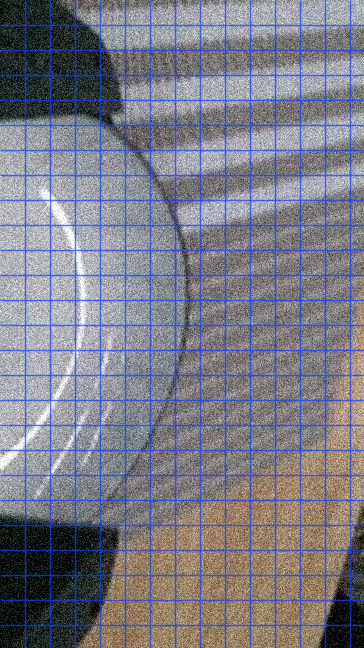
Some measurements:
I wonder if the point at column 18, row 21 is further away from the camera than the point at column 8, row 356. No.
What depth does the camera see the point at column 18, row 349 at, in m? 0.236
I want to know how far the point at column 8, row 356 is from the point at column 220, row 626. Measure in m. 0.274
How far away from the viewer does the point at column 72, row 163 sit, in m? 0.196
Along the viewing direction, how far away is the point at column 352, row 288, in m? 0.351
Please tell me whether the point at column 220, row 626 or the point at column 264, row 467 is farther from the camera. point at column 220, row 626
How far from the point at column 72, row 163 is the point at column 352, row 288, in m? 0.191
